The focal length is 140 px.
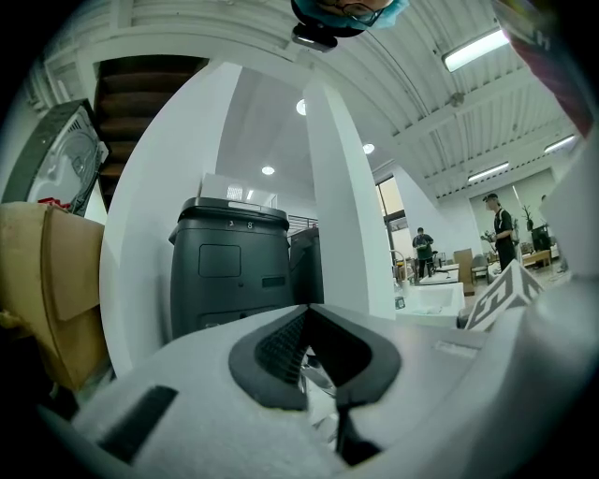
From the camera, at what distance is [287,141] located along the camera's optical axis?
13.888ft

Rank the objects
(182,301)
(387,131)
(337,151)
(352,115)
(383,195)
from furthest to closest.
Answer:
(383,195)
(387,131)
(352,115)
(337,151)
(182,301)

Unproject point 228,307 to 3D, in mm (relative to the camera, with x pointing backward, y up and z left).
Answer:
(-452, -252, 272)

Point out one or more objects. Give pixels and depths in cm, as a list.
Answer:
- white pillar (343, 205): 55.3 cm
- dark grey bin (229, 271): 48.6 cm

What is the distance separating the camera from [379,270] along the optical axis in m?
0.485

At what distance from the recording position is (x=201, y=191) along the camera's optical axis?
1338 mm

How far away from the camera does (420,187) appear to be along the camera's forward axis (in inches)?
107.37

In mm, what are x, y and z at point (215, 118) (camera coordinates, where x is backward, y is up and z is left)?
(-1187, 1396, 1018)

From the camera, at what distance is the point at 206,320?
0.398 meters

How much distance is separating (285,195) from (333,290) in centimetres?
613.1

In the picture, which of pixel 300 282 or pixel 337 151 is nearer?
pixel 337 151

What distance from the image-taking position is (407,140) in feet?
5.222

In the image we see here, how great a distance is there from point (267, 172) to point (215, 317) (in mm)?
5824

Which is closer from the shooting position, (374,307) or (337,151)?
(374,307)

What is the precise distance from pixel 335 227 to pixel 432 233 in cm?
532.0

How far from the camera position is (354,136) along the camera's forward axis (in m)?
0.664

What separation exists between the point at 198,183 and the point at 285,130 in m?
3.869

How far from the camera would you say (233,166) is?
4714 mm
